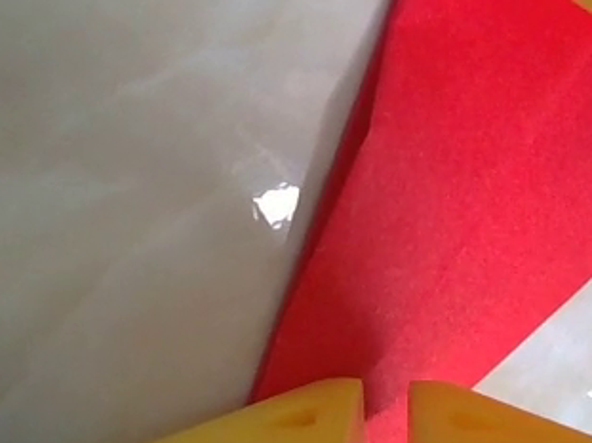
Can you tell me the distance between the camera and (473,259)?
10.1cm

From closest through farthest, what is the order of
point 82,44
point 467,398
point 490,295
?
point 82,44
point 467,398
point 490,295

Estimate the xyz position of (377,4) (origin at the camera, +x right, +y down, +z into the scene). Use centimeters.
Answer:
(0.9, -2.4, 7.9)

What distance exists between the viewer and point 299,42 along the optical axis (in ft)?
0.25

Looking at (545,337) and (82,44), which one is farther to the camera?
(545,337)

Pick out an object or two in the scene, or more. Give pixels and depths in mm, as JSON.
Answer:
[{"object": "red paper", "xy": [486, 175], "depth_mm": 96}]

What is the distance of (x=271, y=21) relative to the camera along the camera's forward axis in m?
0.07

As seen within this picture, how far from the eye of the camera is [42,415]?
7.6 cm

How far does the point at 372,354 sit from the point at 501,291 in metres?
0.02

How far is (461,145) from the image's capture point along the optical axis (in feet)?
0.30

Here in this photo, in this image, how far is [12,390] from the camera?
0.07m

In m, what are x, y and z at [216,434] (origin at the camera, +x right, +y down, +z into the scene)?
(-0.008, 0.021, 0.079)

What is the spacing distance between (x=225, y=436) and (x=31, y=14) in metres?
0.04

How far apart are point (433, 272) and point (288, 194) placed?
2.6cm

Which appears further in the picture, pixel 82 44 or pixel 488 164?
pixel 488 164

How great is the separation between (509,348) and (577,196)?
0.99 inches

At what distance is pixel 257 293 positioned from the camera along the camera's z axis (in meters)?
0.09

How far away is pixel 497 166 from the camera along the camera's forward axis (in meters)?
0.10
